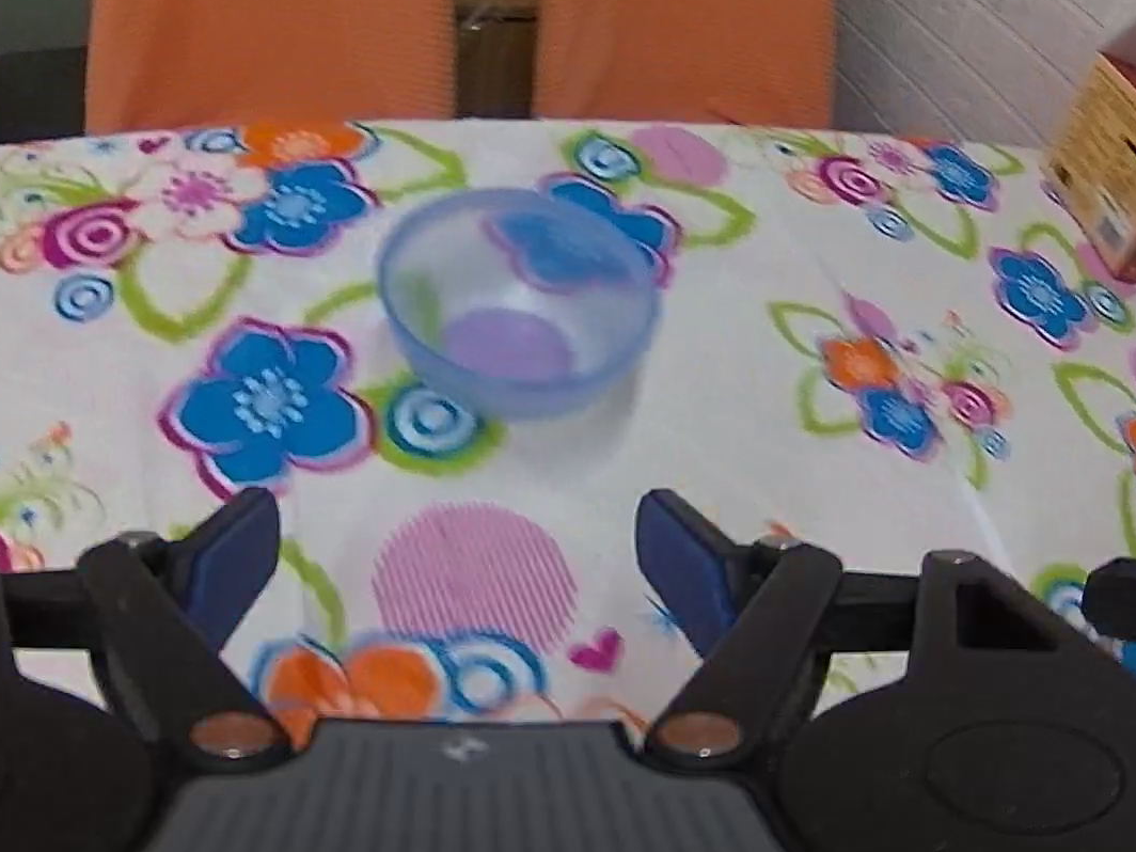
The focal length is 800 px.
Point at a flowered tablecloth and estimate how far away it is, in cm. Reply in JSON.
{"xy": [18, 368], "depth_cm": 27.8}
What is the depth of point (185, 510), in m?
0.247
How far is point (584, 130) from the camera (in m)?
0.430
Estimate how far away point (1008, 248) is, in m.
0.406
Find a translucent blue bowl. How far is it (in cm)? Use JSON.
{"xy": [518, 304], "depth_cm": 33.1}
